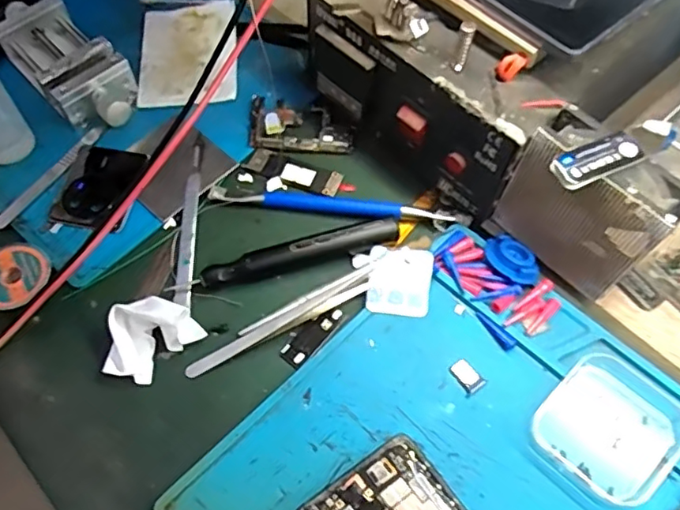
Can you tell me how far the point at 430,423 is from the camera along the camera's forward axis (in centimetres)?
30.9

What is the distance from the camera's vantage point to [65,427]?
299 mm

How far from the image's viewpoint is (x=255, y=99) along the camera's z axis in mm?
415

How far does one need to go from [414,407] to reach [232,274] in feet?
0.430

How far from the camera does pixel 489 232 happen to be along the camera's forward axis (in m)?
0.367

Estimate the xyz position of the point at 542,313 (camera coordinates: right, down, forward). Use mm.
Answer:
(116, 35, 337)

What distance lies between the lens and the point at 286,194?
1.253 ft

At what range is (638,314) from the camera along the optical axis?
0.350m

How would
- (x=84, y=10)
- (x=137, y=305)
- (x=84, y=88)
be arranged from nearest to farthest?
(x=137, y=305) < (x=84, y=88) < (x=84, y=10)

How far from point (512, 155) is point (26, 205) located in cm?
30.4

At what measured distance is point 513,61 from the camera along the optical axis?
316 mm

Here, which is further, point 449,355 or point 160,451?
point 449,355

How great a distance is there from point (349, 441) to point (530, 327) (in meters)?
0.123

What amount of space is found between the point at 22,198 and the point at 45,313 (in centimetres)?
8.6

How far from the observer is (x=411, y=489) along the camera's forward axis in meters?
0.286

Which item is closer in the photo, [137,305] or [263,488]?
[263,488]

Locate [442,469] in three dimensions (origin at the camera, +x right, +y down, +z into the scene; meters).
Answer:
(0.053, 0.113, 0.296)

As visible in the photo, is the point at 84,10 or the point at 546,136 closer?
the point at 546,136

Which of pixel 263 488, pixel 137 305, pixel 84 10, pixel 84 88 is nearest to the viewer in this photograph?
pixel 263 488

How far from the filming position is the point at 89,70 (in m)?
0.392

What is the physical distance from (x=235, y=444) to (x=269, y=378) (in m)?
0.042

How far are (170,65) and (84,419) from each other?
0.875 feet

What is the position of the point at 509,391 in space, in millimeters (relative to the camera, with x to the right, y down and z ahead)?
(93, 77, 319)
